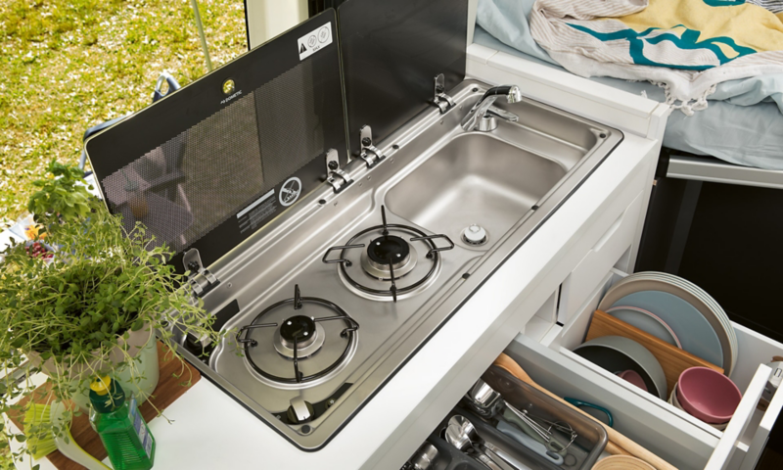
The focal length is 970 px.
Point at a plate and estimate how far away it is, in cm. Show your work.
Pixel: (686, 296)
Opposite edges: (625, 277), (736, 341)
Size in pixels = √((736 - 625)² + (341 - 277)²) = 128 px
Actual size ≈ 23.3 cm
Distance = focal length · actual size / size in pixels = 970 · 23.3 / 128 = 176.6 cm
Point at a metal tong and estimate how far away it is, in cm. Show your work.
Pixel: (523, 418)
Opposite edges: (469, 391), (571, 444)
Size in pixels = √((571 - 469)² + (444 - 391)²) = 115 px
Actual size ≈ 18.7 cm
Distance = focal length · actual size / size in pixels = 970 · 18.7 / 115 = 157.7 cm
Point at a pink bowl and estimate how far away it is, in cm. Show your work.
Pixel: (708, 395)
Opposite edges: (679, 378), (735, 409)
Size in pixels = √((735 - 679)² + (409 - 378)²) = 64 px
Actual size ≈ 11.2 cm
Distance = focal length · actual size / size in pixels = 970 · 11.2 / 64 = 169.8 cm
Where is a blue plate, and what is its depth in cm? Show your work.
Pixel: (680, 322)
Opposite edges: (634, 292), (722, 353)
Size in pixels = √((722 - 634)² + (353 - 292)²) = 107 px
Actual size ≈ 19.8 cm
Distance = focal length · actual size / size in pixels = 970 · 19.8 / 107 = 179.5 cm
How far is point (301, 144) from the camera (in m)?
1.613
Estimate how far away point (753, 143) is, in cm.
187.6
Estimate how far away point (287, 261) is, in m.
1.652
